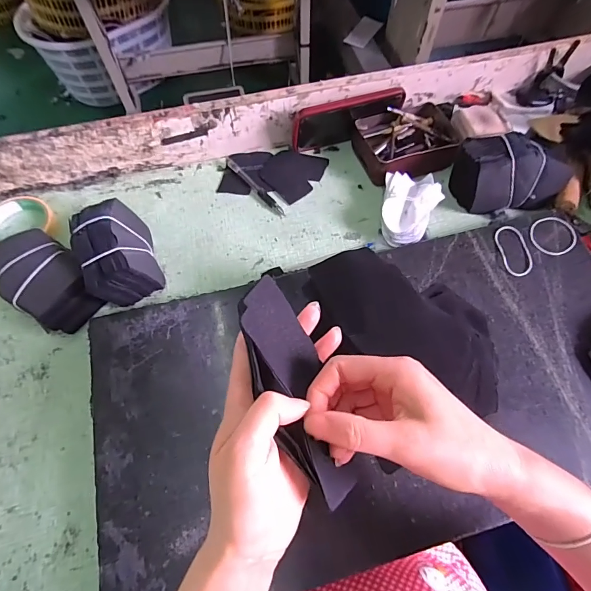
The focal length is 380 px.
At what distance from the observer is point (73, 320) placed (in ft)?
1.41

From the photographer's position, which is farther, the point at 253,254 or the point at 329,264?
the point at 253,254

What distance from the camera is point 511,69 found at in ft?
1.86

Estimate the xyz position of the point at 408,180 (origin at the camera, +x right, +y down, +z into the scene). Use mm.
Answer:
(153, -156, 516)

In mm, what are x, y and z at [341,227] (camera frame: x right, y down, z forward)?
(63, -92, 513)

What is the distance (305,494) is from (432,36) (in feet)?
5.69

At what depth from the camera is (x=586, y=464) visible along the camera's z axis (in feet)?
1.19

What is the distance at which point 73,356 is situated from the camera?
430 mm

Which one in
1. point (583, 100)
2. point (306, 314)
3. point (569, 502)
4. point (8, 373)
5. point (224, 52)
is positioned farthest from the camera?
point (224, 52)

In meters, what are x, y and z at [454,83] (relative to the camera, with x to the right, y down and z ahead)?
(0.238, -0.316, 0.566)

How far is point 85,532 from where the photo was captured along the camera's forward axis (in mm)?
356

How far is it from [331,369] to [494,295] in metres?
0.28

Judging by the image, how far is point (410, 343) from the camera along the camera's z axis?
1.087 feet

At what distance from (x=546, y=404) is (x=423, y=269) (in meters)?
0.19

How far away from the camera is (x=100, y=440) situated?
368 millimetres

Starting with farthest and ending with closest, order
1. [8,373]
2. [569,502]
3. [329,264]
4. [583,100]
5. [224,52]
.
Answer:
[224,52] > [583,100] > [8,373] > [329,264] > [569,502]

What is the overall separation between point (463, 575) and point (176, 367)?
409 mm

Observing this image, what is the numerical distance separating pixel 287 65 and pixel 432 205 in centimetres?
173.7

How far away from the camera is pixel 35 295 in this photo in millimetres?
411

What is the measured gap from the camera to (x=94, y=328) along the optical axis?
41.6cm

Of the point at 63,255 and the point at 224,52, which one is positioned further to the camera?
the point at 224,52

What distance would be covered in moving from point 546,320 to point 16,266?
59.7 centimetres

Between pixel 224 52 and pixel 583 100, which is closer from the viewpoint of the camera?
pixel 583 100
